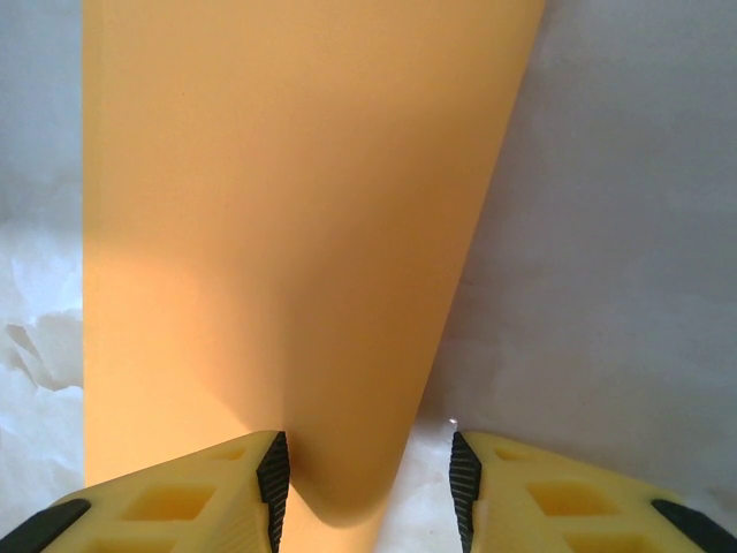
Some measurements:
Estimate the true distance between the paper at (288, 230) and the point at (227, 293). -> roughly 2.3 centimeters
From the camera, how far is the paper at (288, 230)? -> roughly 9.4 centimeters
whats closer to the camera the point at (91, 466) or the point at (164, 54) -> the point at (164, 54)
